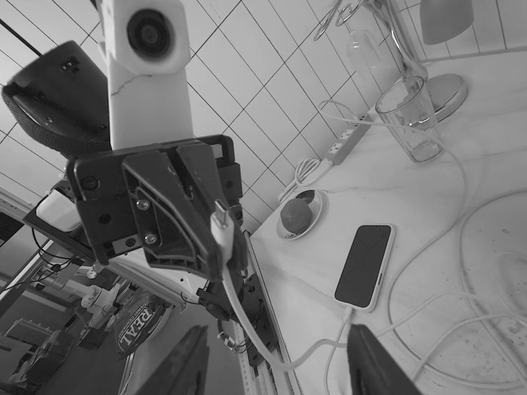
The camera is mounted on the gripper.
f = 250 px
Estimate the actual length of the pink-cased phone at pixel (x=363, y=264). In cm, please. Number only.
14.9
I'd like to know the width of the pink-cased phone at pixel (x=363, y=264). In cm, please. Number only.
7.3
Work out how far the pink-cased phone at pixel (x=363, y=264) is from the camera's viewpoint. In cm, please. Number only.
43.3
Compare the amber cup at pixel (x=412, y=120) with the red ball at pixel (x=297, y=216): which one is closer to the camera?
amber cup
